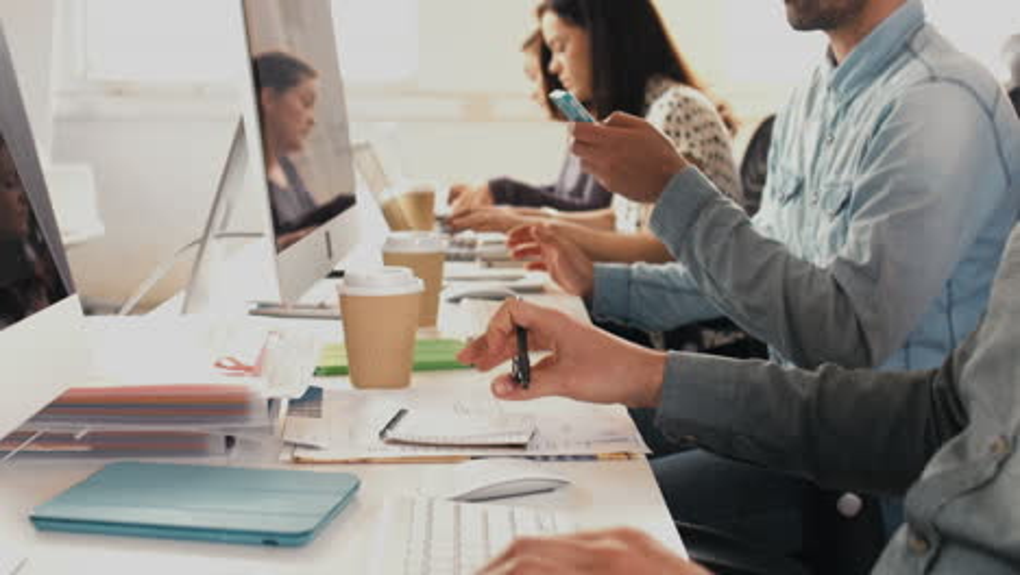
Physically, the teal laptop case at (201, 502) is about 0.23 m in length.
